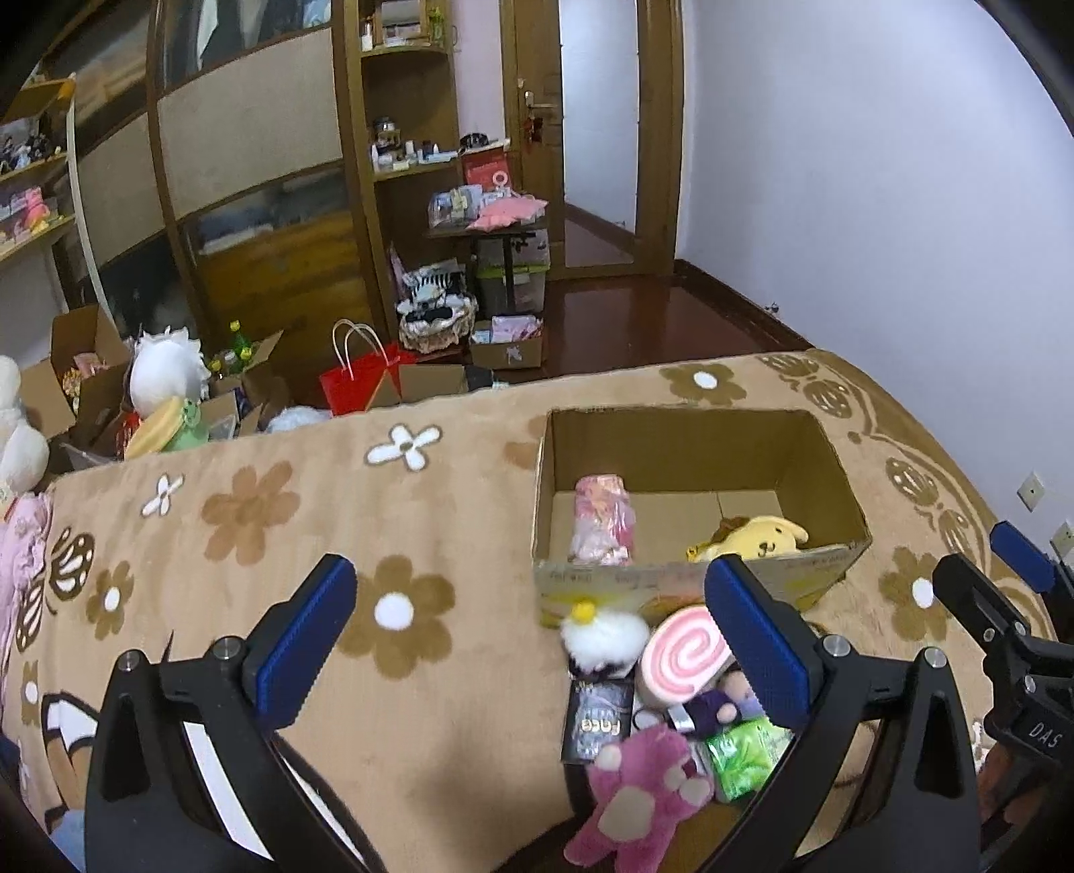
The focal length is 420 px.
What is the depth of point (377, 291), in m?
1.27
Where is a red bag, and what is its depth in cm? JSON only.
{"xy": [356, 390], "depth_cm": 88.8}
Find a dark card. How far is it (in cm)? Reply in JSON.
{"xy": [598, 719], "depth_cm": 23.7}
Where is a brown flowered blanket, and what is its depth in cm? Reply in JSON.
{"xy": [269, 511], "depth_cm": 40.7}
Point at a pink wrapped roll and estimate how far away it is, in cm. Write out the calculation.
Location: (601, 518)
Endpoints: (575, 517), (634, 522)
Span in the image = √((634 − 575)² + (522 − 517)²) = 59 px
Physical span ≈ 5.1 cm
Distance = focal length × physical span / span in the image = 420 × 5.1 / 59 = 36.3 cm
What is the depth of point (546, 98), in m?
1.42
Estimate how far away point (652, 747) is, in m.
0.19
